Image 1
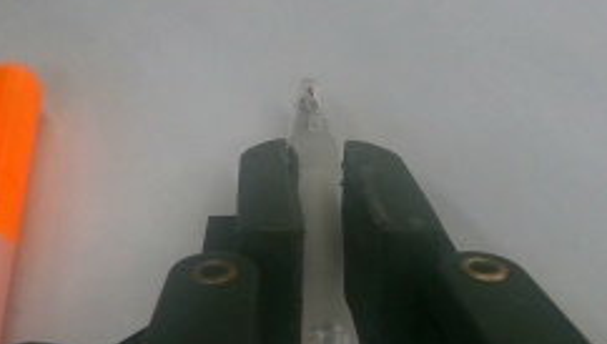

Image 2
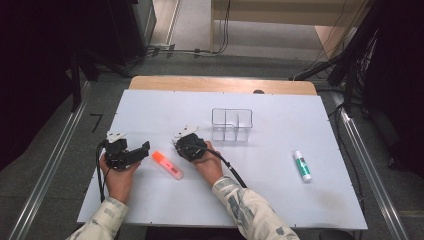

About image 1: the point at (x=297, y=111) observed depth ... 10.7 centimeters.
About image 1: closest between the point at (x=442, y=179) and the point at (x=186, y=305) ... The point at (x=186, y=305).
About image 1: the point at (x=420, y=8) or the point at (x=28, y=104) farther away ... The point at (x=420, y=8).
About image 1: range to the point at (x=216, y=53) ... 14.0 centimeters.
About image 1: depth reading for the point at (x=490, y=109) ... 13.5 centimeters.
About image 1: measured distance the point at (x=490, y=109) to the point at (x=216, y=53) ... 6.9 centimeters.
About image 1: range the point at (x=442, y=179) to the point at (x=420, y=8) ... 5.3 centimeters.
